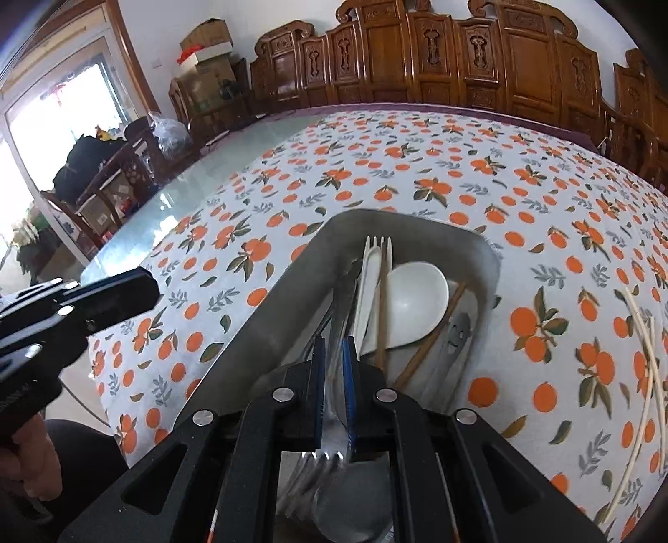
> Estimate depth: the point at 379,295.
17.7 centimetres
> Can you tell how far the point at 355,358 is from the camera?
10.3 centimetres
> Between the point at 356,267 and the point at 309,315, what's the distance?
5.3 centimetres
